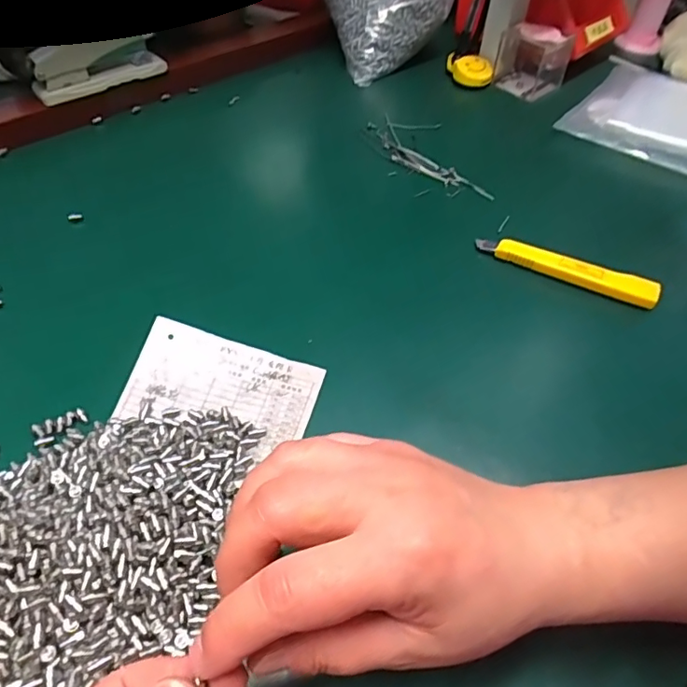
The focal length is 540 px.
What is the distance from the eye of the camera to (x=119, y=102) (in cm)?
53.3

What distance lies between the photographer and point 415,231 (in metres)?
0.459

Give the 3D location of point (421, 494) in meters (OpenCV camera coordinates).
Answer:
(0.026, 0.050, 0.178)

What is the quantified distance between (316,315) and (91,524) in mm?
292

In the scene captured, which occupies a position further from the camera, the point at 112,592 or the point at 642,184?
the point at 642,184

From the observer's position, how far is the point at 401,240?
0.469 metres

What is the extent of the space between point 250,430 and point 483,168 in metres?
0.470

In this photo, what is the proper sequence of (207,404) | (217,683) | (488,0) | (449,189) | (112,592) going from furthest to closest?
(488,0) > (449,189) > (207,404) > (112,592) > (217,683)

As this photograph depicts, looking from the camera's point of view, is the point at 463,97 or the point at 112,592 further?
the point at 463,97

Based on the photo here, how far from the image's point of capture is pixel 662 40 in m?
0.691

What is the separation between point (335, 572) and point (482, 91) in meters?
0.589

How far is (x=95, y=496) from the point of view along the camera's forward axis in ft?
0.865

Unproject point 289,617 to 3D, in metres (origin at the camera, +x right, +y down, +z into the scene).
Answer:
(-0.015, 0.079, 0.155)

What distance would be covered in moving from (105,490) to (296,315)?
0.889ft

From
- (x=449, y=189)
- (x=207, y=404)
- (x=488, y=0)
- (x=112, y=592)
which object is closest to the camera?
(x=112, y=592)

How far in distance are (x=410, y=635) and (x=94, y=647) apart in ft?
0.459

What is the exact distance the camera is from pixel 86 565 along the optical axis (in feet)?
0.777

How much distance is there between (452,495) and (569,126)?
1.563 ft

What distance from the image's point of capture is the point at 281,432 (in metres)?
0.305

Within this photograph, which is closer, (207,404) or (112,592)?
(112,592)

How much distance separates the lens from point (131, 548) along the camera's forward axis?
0.243m

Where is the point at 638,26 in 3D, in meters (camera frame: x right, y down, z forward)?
(0.376, -0.403, 0.684)

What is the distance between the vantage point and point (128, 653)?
22.6 cm
